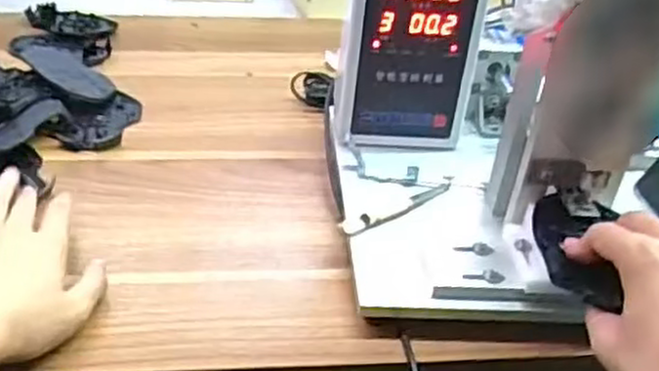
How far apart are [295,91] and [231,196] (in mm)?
186

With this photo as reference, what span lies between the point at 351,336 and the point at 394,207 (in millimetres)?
122

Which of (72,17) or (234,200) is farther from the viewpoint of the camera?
(72,17)

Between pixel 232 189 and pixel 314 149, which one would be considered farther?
pixel 314 149

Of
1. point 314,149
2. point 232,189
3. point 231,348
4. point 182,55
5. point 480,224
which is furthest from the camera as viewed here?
point 182,55

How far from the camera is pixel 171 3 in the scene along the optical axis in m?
1.060

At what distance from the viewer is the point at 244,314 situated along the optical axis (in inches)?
19.69

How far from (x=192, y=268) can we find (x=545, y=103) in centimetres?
27.2

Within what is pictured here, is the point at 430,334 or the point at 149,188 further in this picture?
the point at 149,188

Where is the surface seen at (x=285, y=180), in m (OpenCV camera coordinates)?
(-0.039, -0.005, 0.647)

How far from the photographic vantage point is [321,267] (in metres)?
0.546

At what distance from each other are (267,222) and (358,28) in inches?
6.77

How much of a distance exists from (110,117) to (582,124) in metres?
0.425

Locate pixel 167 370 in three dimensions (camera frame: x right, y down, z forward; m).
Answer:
(-0.103, 0.117, 0.461)

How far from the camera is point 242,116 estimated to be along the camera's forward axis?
2.431 feet

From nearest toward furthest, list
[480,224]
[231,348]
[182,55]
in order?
[231,348] < [480,224] < [182,55]

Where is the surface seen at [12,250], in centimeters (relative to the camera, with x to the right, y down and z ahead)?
(-20.2, 4.1, 45.6)

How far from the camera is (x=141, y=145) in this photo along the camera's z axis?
0.679 m

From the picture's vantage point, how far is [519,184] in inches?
20.92

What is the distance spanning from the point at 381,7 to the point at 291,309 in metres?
0.252

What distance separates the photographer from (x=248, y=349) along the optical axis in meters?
0.481

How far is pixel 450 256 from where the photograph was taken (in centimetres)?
52.7

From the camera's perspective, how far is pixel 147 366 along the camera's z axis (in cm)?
45.8
